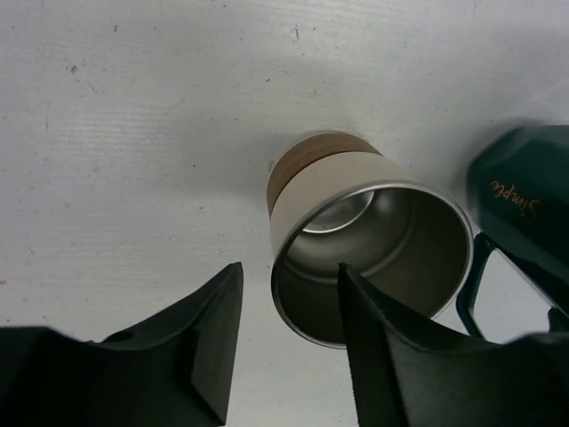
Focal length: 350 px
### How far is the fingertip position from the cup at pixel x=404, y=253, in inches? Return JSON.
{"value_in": 2.3}

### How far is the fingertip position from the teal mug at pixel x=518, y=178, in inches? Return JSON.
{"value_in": 4.5}

